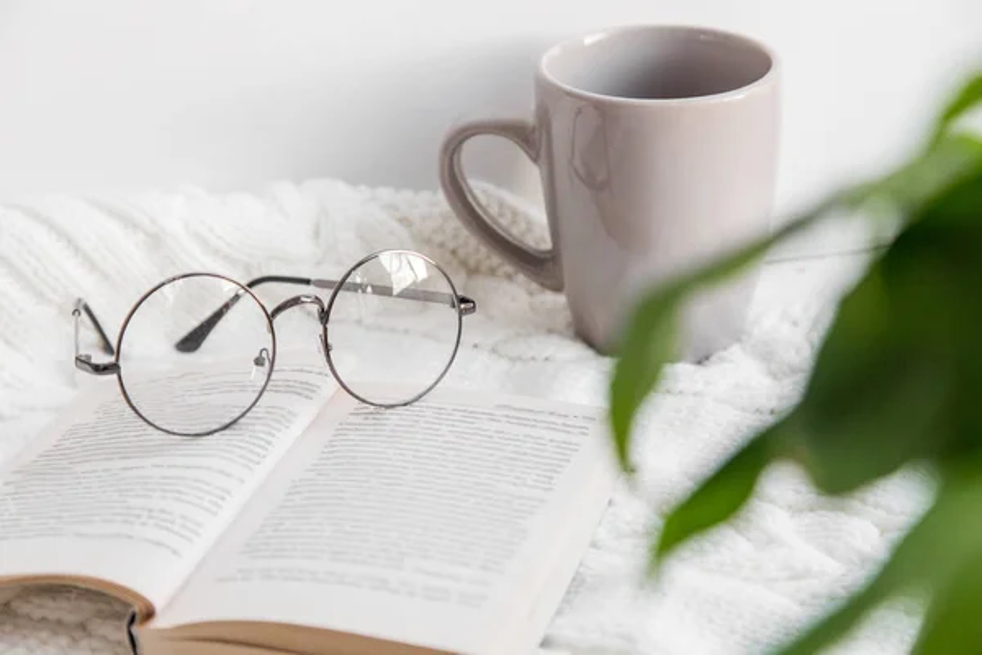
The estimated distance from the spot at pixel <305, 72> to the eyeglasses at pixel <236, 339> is one hundred seven millimetres.
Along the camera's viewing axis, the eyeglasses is six hundred fourteen millimetres out.
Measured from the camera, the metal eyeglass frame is five hundred eighty-nine millimetres away.
